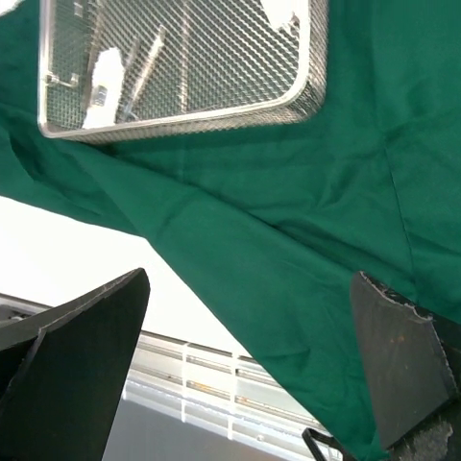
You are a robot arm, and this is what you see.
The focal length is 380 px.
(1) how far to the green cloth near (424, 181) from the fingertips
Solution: 22cm.
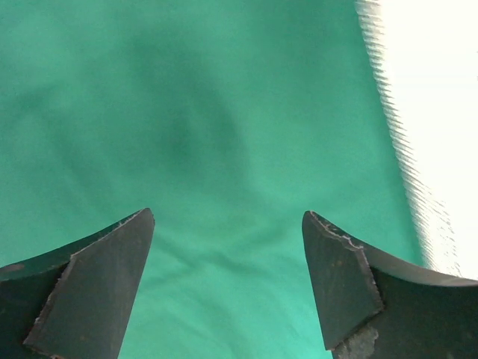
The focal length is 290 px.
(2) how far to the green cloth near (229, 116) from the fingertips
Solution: 10cm.
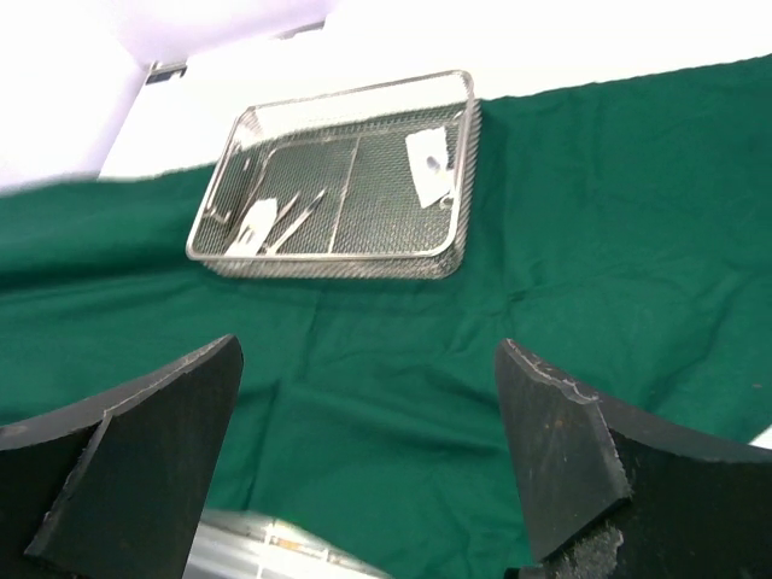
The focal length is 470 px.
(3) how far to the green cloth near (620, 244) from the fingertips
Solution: 40cm.
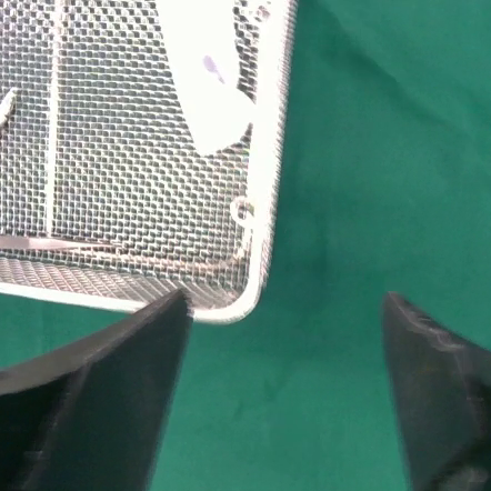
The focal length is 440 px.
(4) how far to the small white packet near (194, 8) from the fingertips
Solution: 25cm.
